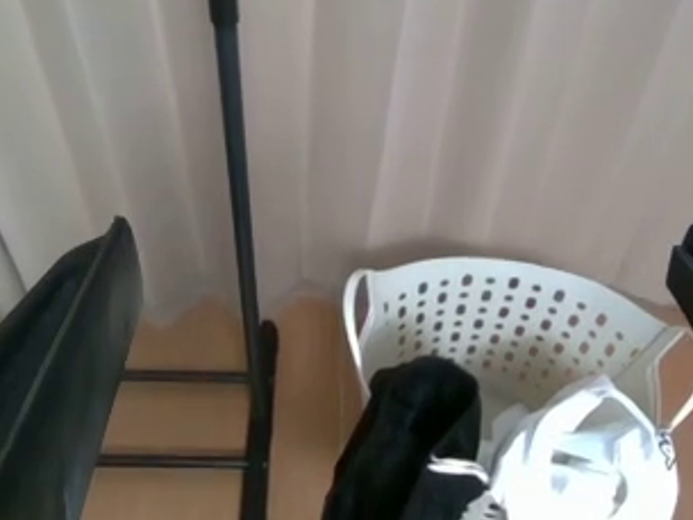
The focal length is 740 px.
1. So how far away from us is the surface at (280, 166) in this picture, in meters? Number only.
1.180
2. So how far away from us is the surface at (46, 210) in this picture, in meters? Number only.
1.211
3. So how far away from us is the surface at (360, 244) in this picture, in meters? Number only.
1.294
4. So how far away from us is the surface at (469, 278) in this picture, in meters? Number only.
1.116
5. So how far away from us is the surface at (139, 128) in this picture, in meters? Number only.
1.103
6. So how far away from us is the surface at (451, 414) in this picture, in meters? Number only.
0.867
